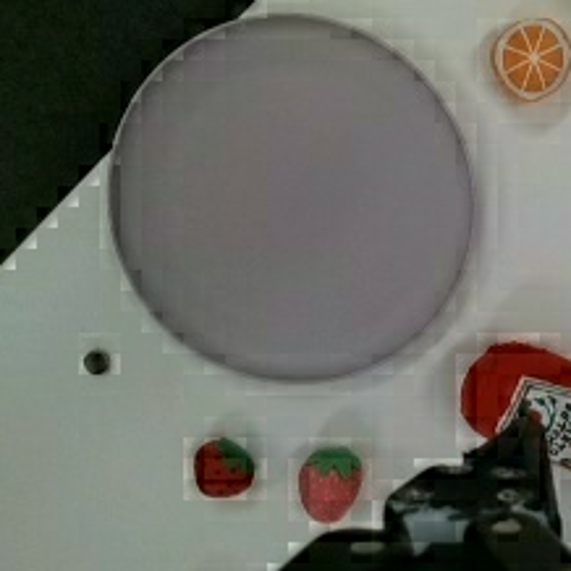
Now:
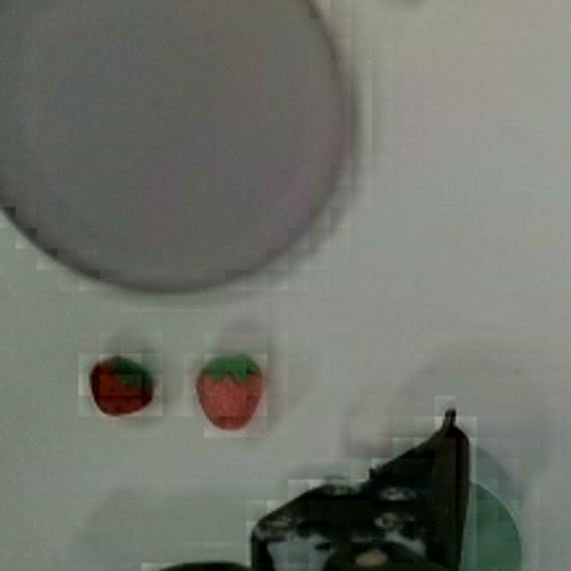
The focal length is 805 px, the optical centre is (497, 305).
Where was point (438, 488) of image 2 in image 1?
on the gripper
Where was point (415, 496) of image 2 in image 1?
on the gripper
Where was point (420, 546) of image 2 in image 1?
on the gripper
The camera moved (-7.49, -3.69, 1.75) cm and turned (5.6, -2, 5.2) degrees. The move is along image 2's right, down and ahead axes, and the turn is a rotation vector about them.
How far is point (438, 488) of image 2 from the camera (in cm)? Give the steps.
Same point in image 1: it moves with the camera, so can't triangulate
Depth ≈ 12.5 cm
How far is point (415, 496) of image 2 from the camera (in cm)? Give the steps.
Same point in image 1: it moves with the camera, so can't triangulate
Depth ≈ 12.3 cm
